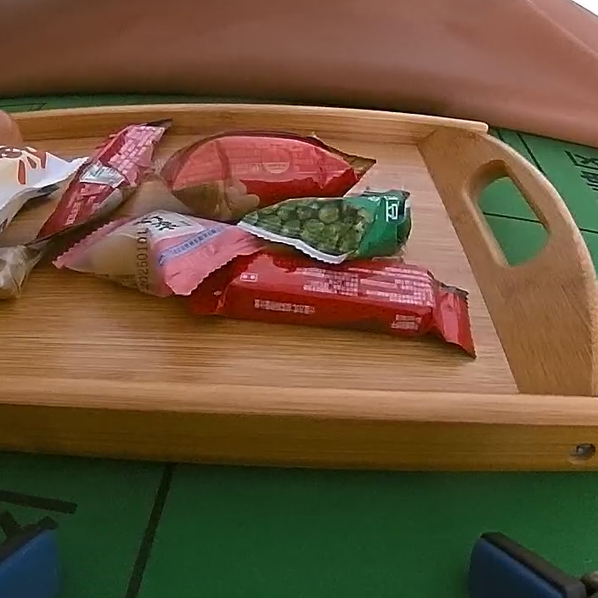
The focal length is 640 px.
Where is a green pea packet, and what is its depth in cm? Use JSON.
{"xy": [330, 223], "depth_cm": 21.4}
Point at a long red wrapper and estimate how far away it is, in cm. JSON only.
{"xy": [338, 291], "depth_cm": 20.5}
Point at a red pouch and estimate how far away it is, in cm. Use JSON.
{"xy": [262, 172], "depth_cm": 23.9}
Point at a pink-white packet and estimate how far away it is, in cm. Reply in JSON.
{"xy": [155, 249], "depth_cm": 20.4}
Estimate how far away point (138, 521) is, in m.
0.166
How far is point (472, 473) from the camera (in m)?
0.178
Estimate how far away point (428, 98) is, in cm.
41.4
